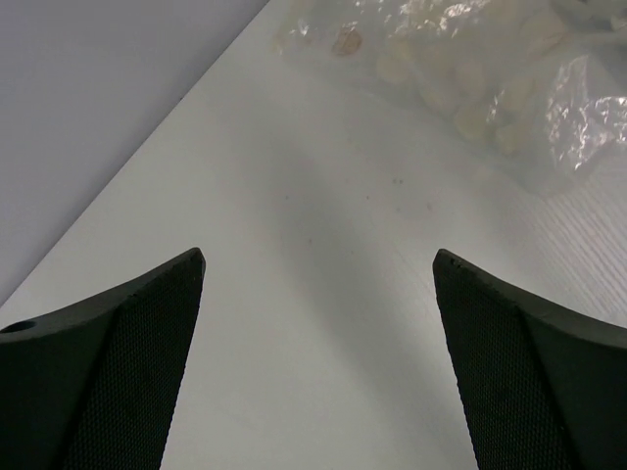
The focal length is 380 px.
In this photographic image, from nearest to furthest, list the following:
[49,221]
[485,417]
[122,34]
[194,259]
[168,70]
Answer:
[485,417]
[194,259]
[122,34]
[168,70]
[49,221]

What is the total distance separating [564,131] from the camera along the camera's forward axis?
338 mm

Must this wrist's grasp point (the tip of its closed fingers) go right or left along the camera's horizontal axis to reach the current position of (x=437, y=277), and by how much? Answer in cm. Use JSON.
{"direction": "right", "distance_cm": 5.0}

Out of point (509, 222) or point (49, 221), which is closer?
point (509, 222)

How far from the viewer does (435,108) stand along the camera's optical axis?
380mm

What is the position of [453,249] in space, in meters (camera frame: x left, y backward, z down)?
(-0.138, -0.377, 0.016)

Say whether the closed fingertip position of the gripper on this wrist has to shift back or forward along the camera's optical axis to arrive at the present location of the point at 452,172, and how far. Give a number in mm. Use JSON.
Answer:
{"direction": "forward", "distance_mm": 226}

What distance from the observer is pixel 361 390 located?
1.378 ft

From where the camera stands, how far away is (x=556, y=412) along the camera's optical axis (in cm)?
7.2

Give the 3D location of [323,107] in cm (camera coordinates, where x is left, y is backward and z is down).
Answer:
(-1.2, -42.5, -13.9)

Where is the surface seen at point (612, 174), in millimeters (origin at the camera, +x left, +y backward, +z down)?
(-260, -325, -50)

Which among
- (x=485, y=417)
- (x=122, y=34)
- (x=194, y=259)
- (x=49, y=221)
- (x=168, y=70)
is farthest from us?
(x=49, y=221)

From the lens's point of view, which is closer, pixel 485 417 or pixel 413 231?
pixel 485 417

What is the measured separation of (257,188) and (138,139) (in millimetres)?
142

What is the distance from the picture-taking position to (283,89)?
0.44 metres

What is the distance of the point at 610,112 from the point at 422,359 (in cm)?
28.4

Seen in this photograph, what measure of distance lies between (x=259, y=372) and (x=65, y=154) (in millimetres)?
321

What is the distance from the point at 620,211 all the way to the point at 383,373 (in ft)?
0.88

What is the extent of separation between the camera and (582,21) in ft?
1.07

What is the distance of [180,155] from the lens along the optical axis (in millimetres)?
497

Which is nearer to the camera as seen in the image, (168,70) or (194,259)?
(194,259)

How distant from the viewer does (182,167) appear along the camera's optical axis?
0.50 m

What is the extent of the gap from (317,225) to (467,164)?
168 mm

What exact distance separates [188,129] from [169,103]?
76mm

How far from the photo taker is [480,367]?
0.11 metres

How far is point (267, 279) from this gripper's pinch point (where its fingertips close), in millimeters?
318

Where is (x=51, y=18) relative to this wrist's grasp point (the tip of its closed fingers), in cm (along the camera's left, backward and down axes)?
(18.2, -11.9, -16.8)
